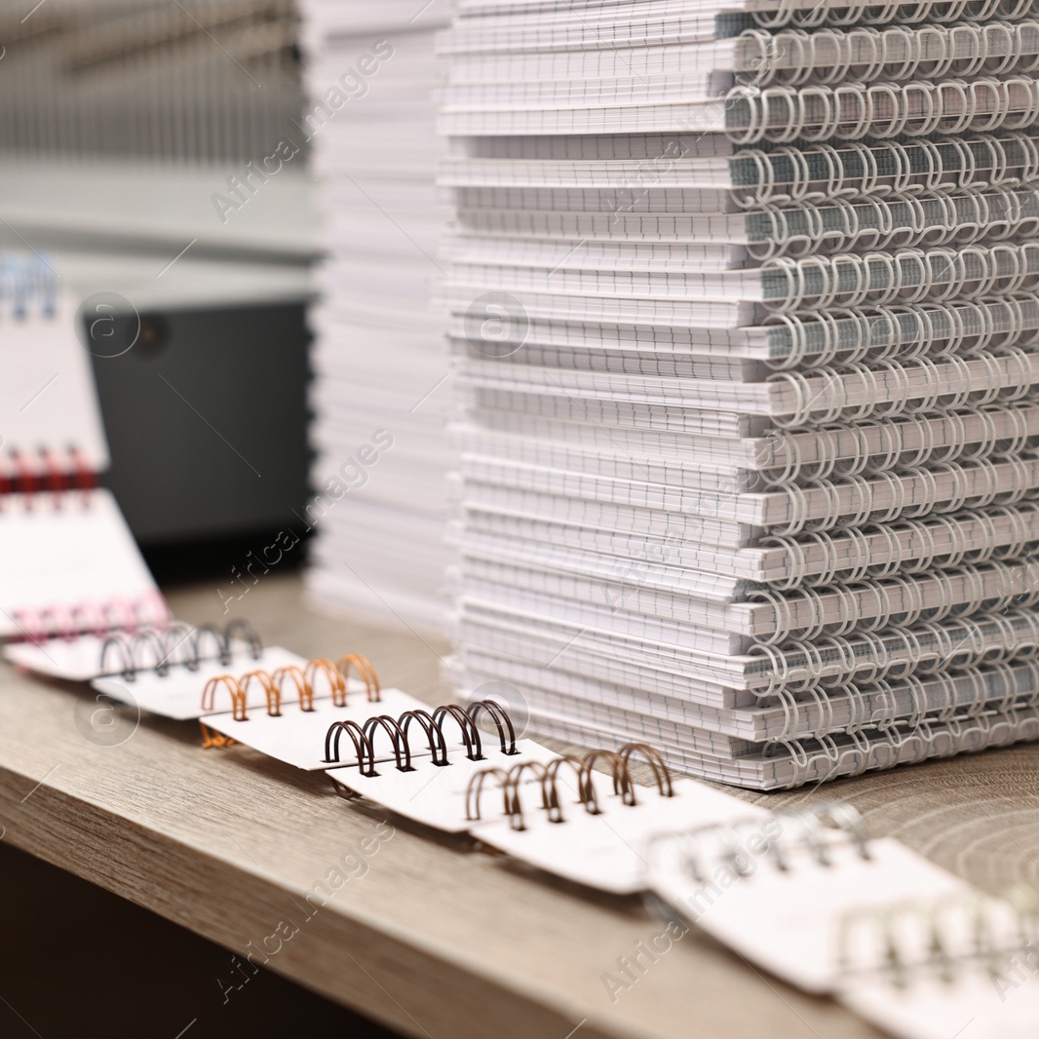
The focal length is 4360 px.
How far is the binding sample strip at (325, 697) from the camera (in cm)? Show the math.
Opposite edges: (212, 729), (414, 699)
Real size ~ 4.4 cm
Apparent size = sqrt((414 - 212)**2 + (729 - 699)**2) = 204 px
Distance = focal length * real size / apparent size = 4360 * 4.4 / 204 = 94.0 cm
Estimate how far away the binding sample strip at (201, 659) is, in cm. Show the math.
Opposite edges: (94, 688), (297, 656)
Real size ~ 4.6 cm
Apparent size = sqrt((297 - 94)**2 + (688 - 656)**2) = 206 px
Distance = focal length * real size / apparent size = 4360 * 4.6 / 206 = 97.4 cm
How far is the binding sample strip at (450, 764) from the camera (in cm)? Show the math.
Opposite edges: (339, 783), (556, 753)
Real size ~ 4.5 cm
Apparent size = sqrt((556 - 339)**2 + (783 - 753)**2) = 219 px
Distance = focal length * real size / apparent size = 4360 * 4.5 / 219 = 89.6 cm
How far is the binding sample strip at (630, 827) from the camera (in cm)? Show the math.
Opposite edges: (470, 830), (762, 810)
Real size ~ 5.9 cm
Apparent size = sqrt((762 - 470)**2 + (830 - 810)**2) = 293 px
Distance = focal length * real size / apparent size = 4360 * 5.9 / 293 = 87.8 cm
